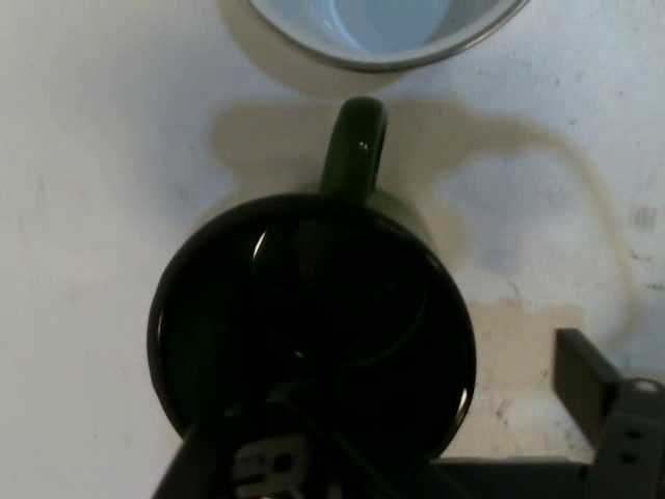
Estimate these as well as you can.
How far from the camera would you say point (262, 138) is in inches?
9.6 inches
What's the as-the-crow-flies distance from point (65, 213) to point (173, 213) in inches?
1.8 inches
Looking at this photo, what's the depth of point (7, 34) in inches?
9.7 inches
